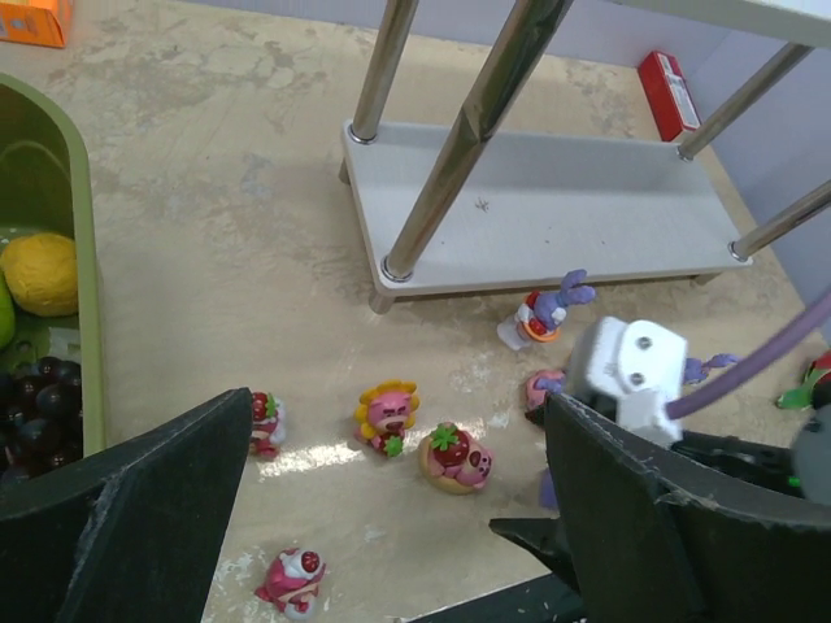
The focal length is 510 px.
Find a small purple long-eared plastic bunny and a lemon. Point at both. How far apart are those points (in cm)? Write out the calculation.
Small purple long-eared plastic bunny: pixel (552, 304), depth ~ 48.1 cm
Lemon: pixel (39, 265), depth ~ 34.0 cm
Difference across the image ~ 38.4 cm
Depth difference = 48.1 - 34.0 = 14.1 cm
Distance = sqrt(difference across the image**2 + depth difference**2) = sqrt(38.4**2 + 14.1**2) = 40.9 cm
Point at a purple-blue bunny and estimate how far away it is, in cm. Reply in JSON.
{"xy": [696, 370], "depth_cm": 54.0}
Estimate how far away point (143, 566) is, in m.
0.089
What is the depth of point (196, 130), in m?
0.527
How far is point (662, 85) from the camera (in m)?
0.830
